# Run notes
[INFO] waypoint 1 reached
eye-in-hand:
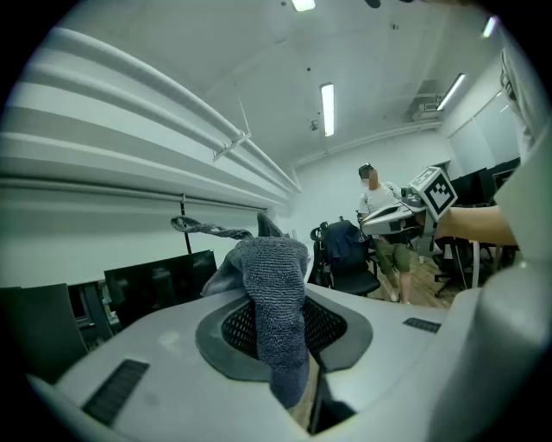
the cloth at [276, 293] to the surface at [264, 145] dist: 10 ft
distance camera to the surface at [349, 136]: 9 ft
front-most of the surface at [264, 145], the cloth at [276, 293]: the cloth at [276, 293]
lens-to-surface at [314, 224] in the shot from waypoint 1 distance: 10 ft
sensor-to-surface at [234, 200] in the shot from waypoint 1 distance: 5 ft
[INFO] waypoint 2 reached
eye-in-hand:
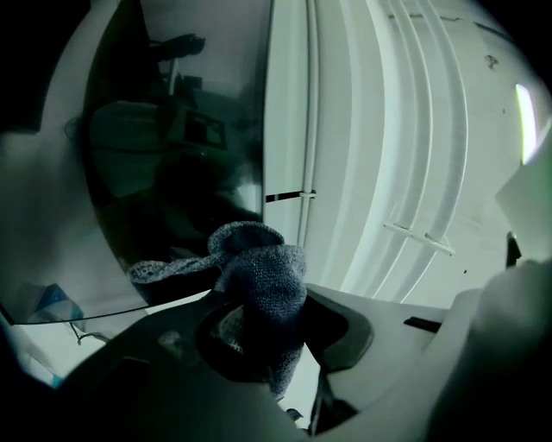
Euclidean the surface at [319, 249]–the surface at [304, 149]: 2 ft
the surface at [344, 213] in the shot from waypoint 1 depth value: 9 ft
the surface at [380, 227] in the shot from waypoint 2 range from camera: 2 ft
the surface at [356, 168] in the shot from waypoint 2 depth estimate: 2 ft
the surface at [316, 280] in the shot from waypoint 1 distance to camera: 5 ft
